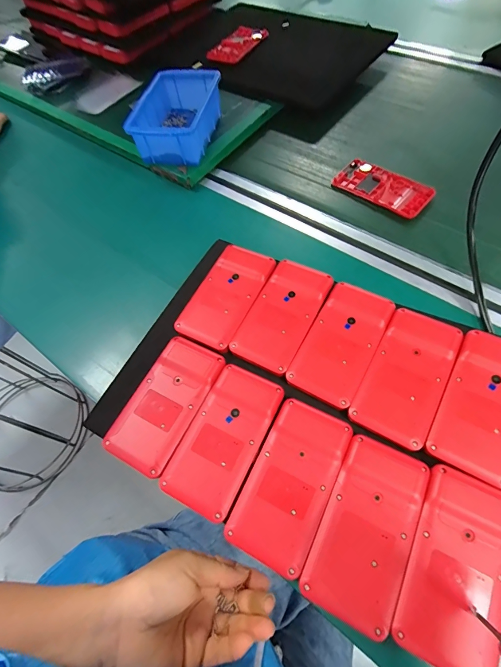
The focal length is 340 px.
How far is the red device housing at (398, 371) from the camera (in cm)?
29.2
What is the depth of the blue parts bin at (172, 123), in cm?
47.4
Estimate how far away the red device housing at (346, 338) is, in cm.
31.4
